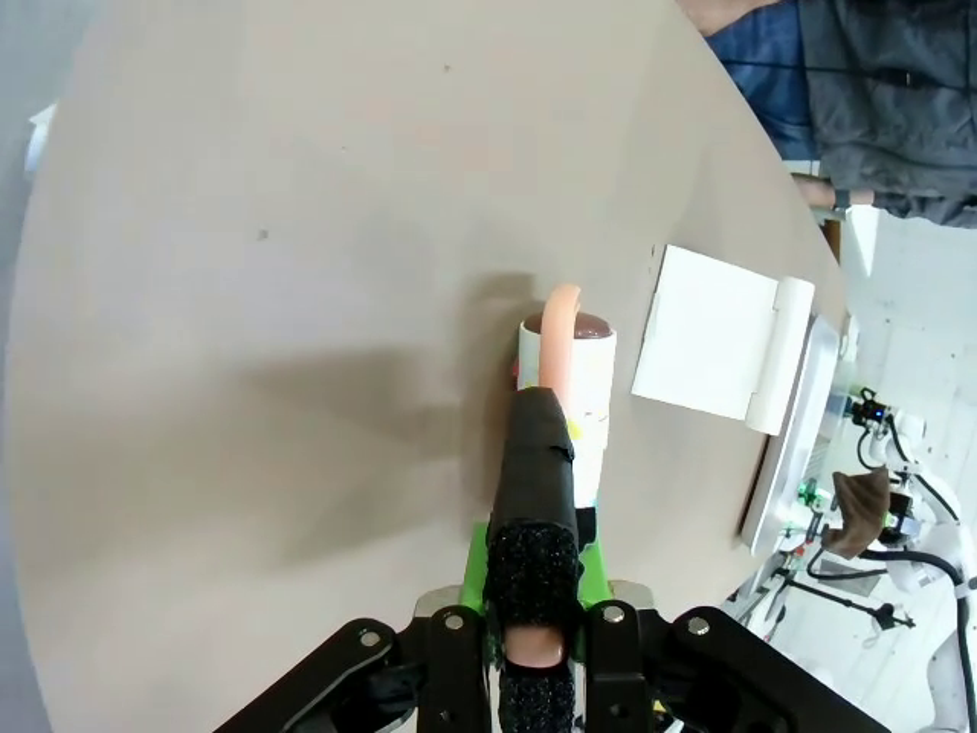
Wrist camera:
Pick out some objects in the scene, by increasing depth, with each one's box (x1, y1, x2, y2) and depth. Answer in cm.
- white paper pad: [632, 246, 814, 434]; 34.5 cm
- brown cloth: [823, 467, 890, 559]; 69.6 cm
- silver metal tray: [740, 316, 840, 556]; 81.3 cm

